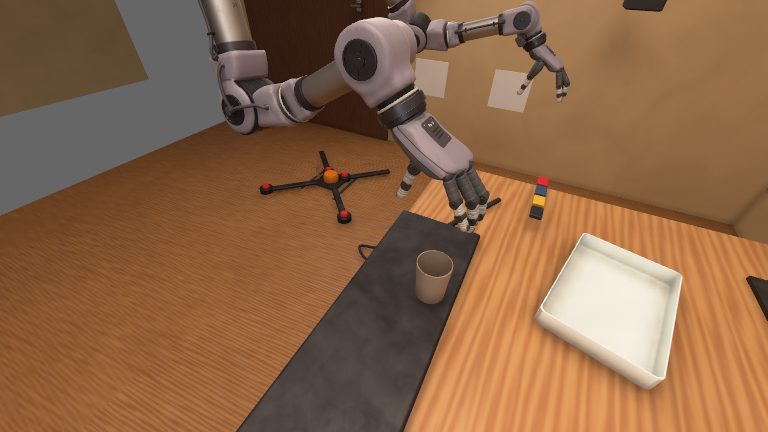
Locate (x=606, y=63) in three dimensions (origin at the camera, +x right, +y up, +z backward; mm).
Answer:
(1349, 924, -1875)

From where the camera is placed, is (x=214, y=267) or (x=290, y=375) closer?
(x=290, y=375)

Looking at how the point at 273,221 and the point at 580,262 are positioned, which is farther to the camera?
the point at 273,221

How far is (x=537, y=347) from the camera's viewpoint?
578 millimetres

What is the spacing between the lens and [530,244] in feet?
2.598

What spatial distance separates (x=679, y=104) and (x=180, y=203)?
10.447ft

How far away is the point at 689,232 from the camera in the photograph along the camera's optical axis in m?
0.842

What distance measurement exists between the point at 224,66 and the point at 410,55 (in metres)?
0.332

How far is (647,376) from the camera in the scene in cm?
50.5

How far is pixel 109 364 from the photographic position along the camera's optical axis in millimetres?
1259

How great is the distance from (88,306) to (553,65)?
2.154 metres

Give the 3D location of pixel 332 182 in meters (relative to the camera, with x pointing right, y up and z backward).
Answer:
(-0.378, 0.246, -2.273)

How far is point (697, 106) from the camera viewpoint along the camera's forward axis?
5.894 ft

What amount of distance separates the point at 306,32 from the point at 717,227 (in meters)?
3.336

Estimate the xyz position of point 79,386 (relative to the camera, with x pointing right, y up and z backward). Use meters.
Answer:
(-1.174, -0.657, -1.192)

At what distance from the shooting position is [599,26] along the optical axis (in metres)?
1.797

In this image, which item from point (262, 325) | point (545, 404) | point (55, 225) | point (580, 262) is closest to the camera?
point (545, 404)

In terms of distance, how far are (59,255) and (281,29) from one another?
230.5cm

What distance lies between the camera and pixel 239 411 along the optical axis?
1139 mm

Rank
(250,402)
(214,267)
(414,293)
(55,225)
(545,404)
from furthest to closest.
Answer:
(55,225) > (214,267) > (250,402) > (414,293) > (545,404)

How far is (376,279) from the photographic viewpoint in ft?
2.209

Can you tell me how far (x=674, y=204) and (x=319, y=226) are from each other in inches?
95.02

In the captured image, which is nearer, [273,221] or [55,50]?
[273,221]
